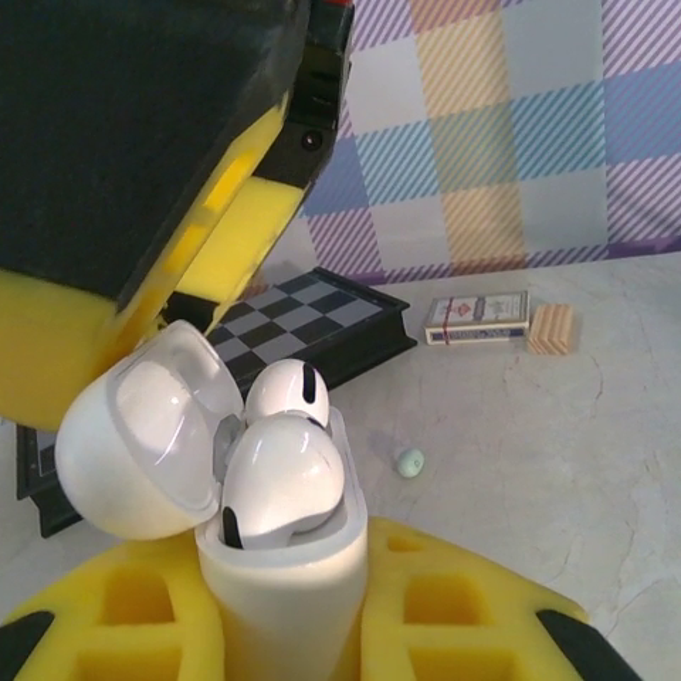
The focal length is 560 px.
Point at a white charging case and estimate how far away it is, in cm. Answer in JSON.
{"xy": [278, 576], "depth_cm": 5.8}
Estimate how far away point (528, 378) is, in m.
0.432
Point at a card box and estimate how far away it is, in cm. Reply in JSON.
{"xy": [478, 315], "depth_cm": 50.1}
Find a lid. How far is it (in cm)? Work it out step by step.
Pixel: (142, 447)
Endpoints: (104, 375), (211, 518)
Size in pixels = √((211 − 104)² + (518 − 375)²) = 179 px
Actual size ≈ 2.0 cm
Distance = focal length × actual size / size in pixels = 560 × 2.0 / 179 = 6.3 cm
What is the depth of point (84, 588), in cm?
6.4
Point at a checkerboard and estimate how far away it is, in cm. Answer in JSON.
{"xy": [298, 329], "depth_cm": 52.4}
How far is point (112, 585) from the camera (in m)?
0.066
